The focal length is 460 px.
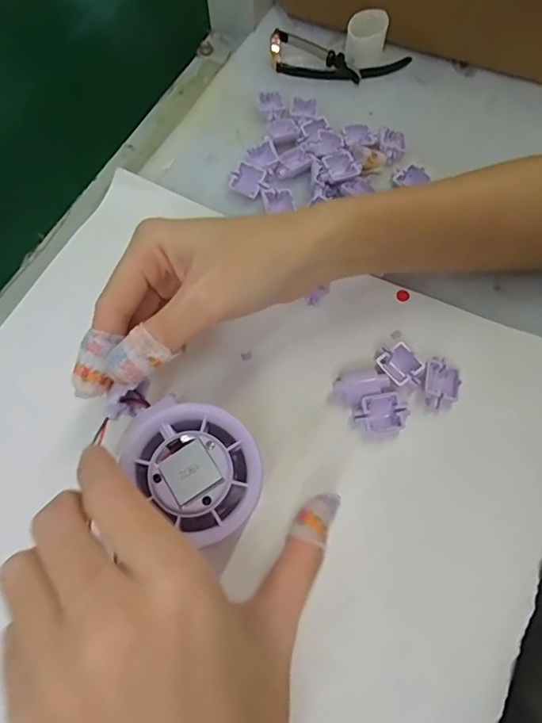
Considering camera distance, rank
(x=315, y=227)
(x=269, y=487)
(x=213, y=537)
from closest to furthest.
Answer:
(x=213, y=537), (x=315, y=227), (x=269, y=487)

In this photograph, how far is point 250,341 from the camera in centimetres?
27.0

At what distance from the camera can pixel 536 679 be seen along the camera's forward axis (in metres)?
0.23

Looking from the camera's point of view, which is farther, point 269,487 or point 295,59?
point 295,59

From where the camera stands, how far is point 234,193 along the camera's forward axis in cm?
30.6

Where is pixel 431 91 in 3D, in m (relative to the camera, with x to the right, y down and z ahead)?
(0.123, -0.207, 0.355)

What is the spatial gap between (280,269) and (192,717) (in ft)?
0.52

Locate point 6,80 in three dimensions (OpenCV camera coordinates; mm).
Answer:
(-333, -354, 583)

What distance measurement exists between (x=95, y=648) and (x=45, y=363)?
20.3 cm

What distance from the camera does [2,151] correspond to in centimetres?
62.1

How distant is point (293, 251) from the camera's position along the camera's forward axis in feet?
0.68

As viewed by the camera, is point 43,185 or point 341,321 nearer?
point 341,321

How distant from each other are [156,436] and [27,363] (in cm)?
13.5

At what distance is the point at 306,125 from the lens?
0.32 metres

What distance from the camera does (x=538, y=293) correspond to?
285 mm

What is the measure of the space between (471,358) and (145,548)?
0.21 m

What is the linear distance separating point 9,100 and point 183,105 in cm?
39.2

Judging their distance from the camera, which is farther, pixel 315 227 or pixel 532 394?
pixel 532 394

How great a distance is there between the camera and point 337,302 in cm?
27.8

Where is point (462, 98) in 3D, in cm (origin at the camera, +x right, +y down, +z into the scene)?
(14.7, -20.2, 35.5)

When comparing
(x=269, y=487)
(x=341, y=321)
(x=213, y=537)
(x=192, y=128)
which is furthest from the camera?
(x=192, y=128)

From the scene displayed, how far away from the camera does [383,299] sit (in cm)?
28.0

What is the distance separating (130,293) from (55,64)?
548 millimetres
